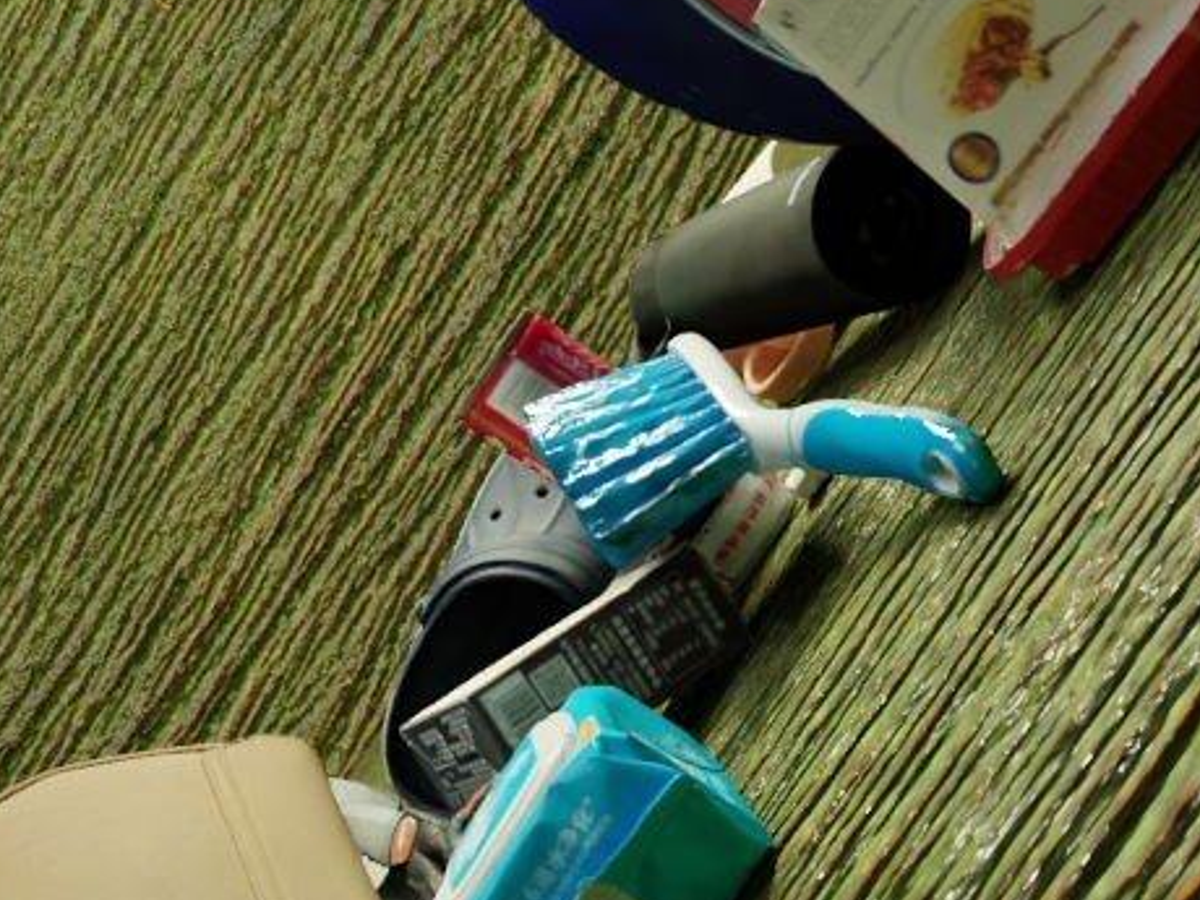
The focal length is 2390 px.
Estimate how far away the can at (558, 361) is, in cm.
95.8
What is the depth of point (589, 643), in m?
0.860
